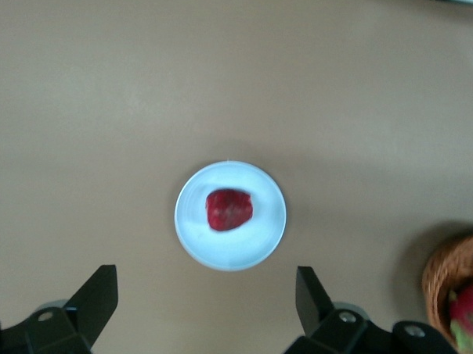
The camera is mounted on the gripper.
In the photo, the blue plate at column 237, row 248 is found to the right of the gripper.
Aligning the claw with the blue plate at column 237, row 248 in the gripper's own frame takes 3.2 cm to the right and 12.1 cm down.
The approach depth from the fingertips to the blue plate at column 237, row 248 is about 39.4 cm.
